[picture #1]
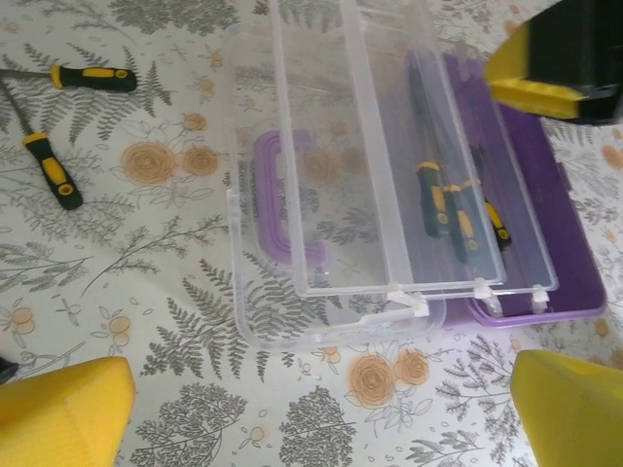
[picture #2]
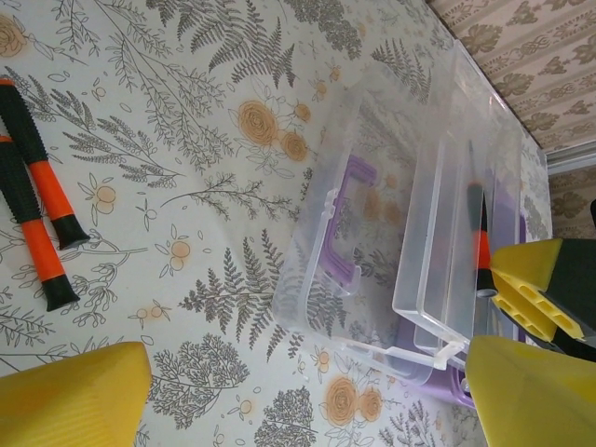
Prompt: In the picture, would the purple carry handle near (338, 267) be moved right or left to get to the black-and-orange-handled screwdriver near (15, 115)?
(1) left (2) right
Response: 1

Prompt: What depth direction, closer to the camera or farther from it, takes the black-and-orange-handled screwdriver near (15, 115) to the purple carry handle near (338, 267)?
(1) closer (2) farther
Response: 2

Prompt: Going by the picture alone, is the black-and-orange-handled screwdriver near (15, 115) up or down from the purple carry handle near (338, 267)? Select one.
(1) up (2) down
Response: 1

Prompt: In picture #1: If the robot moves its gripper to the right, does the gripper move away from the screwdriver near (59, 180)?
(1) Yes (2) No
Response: 1

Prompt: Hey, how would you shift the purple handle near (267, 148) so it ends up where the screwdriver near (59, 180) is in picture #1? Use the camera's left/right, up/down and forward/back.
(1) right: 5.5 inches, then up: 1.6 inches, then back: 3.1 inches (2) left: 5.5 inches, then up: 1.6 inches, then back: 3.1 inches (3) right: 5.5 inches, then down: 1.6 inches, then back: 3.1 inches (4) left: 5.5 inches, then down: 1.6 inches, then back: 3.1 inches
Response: 4

